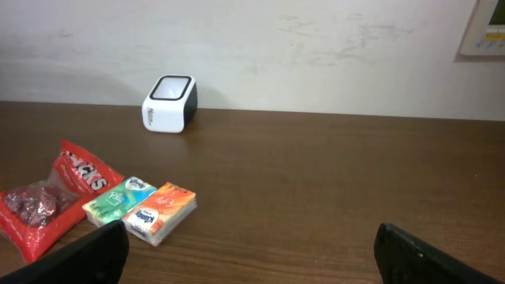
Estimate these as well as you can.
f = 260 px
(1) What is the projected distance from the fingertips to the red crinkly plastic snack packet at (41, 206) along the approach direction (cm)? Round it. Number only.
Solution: 16
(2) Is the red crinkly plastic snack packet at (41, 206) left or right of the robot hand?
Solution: left
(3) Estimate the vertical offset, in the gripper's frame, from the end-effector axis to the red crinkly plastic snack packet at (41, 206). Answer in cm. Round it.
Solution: down 12
